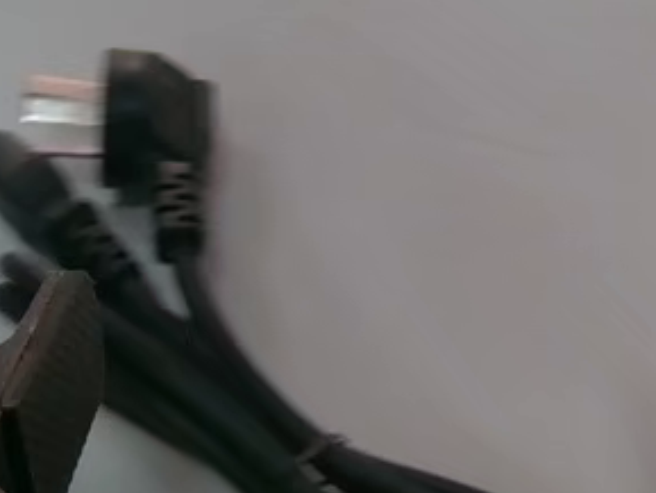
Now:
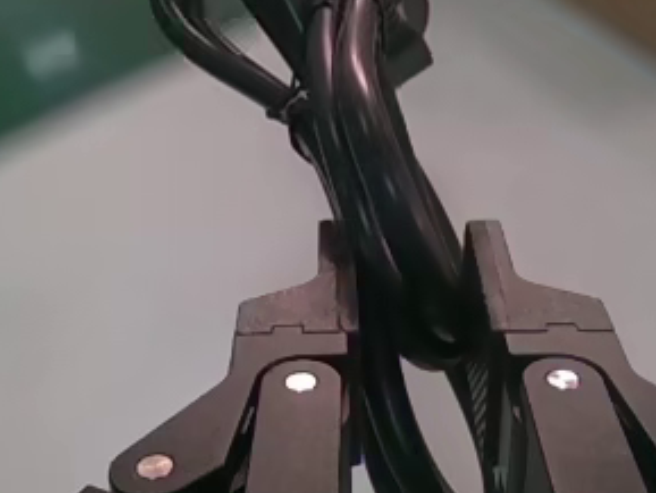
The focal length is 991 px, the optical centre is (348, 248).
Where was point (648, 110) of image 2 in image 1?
out of view
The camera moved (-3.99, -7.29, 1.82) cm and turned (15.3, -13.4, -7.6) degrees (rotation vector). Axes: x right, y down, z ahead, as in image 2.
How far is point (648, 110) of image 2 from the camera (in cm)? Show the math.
In image 1: out of view, so can't triangulate
Depth ~ 40.5 cm
